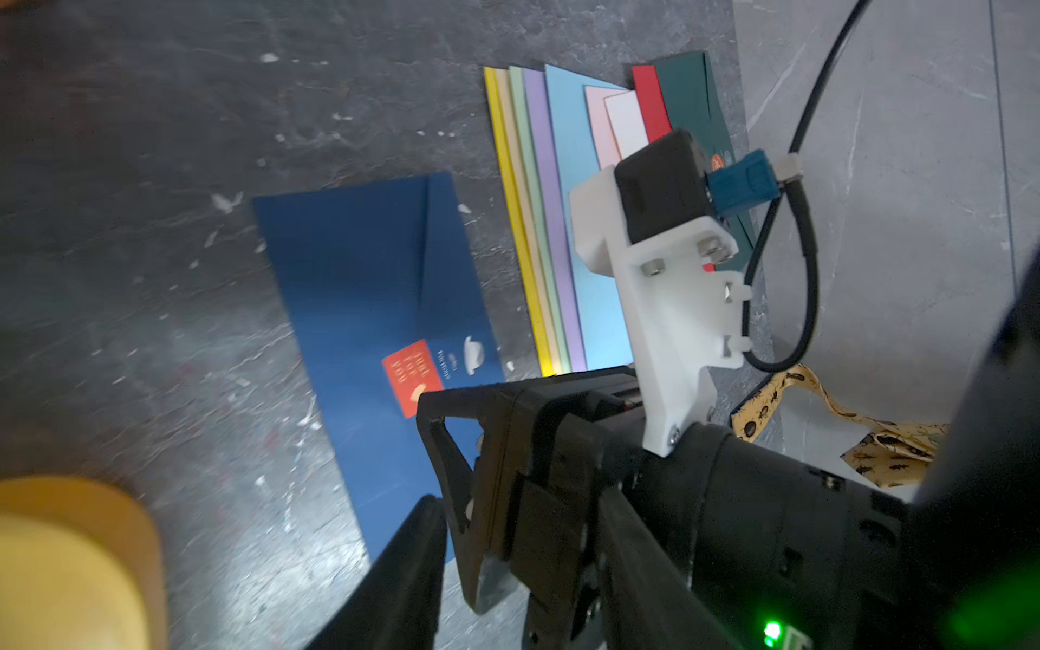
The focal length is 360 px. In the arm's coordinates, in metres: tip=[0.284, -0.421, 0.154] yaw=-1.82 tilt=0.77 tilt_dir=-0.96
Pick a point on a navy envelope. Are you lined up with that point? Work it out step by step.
Navy envelope: pixel (370, 247)
Going straight down, the gripper lands at: (519, 516)
Offset right in the image ≈ -0.016 m
Offset up in the image ≈ 0.094 m
Image right, in the arm's axes = (cos(yaw), sin(yaw)) = (cos(-1.82), sin(-1.82)) = (-0.247, -0.969)
Image up, in the arm's axes = (-sin(yaw), cos(yaw)) = (0.969, -0.247)
Move = offset right × image right + offset up × image up = -0.016 × (-0.247, -0.969) + 0.094 × (0.969, -0.247) = (0.095, -0.008) m
New position = tip + move = (0.284, -0.421) + (0.095, -0.008) = (0.379, -0.429) m
Length of the move = √(0.095² + (-0.008)²) = 0.095 m
Lined up (within 0.02 m)? 0.095 ≥ 0.02, so no
